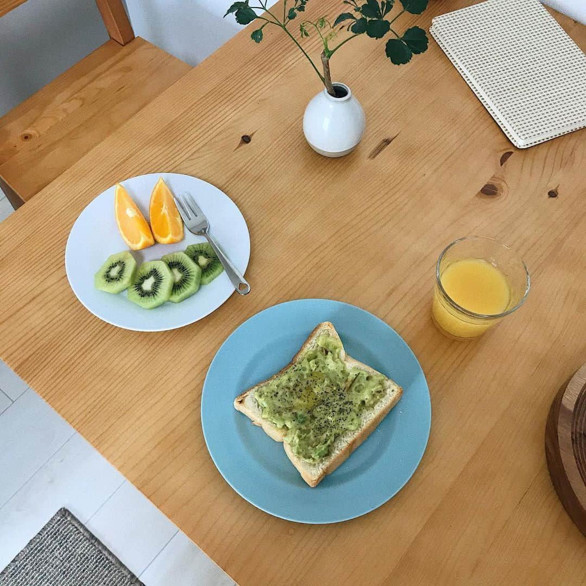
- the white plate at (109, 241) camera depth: 32 inches
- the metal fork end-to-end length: 5 inches
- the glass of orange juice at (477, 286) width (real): 4 inches
